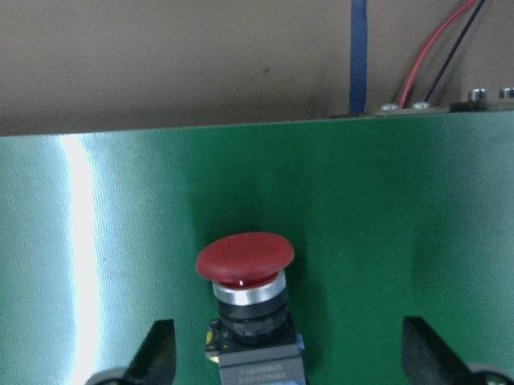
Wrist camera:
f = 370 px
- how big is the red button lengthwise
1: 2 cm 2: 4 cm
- 2
